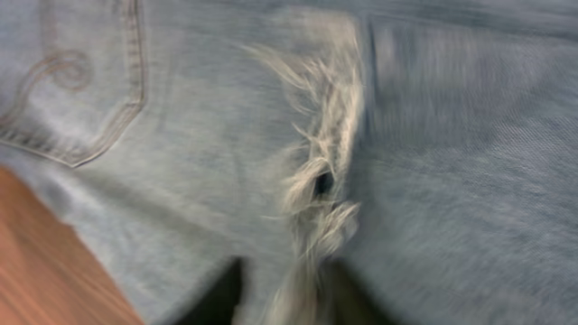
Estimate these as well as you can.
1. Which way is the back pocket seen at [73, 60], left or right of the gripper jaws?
left
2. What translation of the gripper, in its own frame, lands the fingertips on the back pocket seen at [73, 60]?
left: 5.0 inches, up: 2.1 inches and forward: 4.4 inches
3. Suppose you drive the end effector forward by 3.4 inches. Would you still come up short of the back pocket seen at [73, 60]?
yes
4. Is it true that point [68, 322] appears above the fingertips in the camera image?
no
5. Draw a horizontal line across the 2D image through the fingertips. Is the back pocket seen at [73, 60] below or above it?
above
